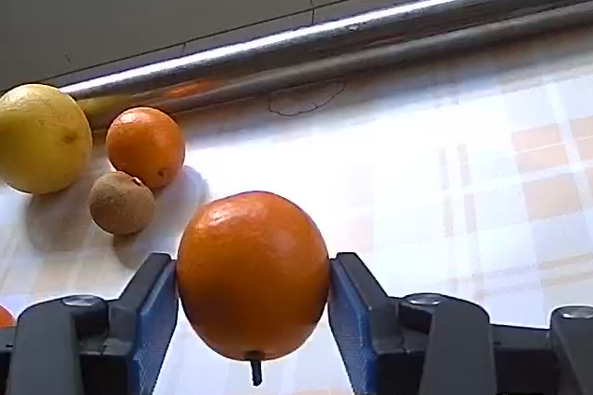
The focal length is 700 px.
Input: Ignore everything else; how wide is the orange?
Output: 3.2 centimeters
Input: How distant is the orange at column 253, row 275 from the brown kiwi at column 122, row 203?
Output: 16.8 centimeters
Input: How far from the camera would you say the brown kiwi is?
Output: 28.9 centimeters
